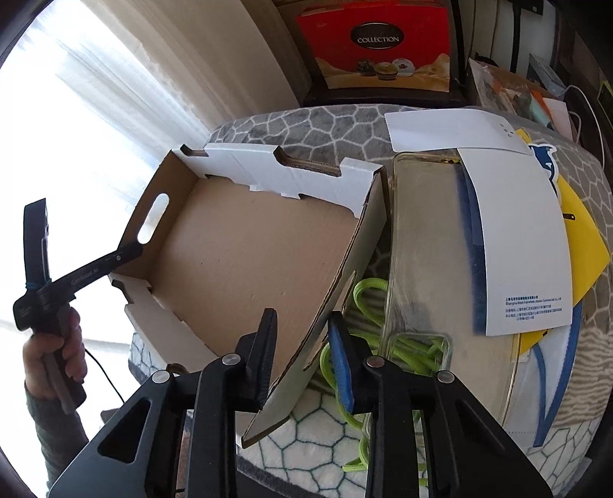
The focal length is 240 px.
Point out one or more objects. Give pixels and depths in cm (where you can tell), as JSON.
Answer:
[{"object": "red gift box", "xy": [376, 46]}, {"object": "white envelope", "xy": [522, 238]}, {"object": "clear tray", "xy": [424, 238]}, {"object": "yellow sheet", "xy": [585, 249]}, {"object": "grey patterned blanket", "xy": [306, 123], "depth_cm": 24.7}]

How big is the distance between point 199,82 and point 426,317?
42.2 centimetres

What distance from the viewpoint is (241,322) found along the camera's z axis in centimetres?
19.5

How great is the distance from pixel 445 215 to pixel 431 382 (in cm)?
8.6

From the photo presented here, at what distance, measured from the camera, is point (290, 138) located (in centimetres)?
24.8

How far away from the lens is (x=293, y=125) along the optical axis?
0.254 meters

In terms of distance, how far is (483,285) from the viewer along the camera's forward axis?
9.3cm

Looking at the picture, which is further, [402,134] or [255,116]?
[255,116]

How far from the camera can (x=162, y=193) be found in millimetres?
254

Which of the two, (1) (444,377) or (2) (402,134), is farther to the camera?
(2) (402,134)

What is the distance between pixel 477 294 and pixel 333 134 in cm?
20.7

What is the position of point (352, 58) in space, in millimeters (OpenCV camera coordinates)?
(124, -467, 409)

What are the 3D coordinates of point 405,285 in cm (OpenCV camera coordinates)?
(5.2, 1.5, 10.8)

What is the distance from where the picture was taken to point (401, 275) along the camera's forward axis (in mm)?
110

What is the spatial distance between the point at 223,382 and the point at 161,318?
17.8cm

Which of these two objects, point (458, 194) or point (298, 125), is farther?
point (298, 125)

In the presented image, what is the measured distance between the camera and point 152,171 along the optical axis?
38.8 centimetres

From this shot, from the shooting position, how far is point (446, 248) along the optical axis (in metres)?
0.105
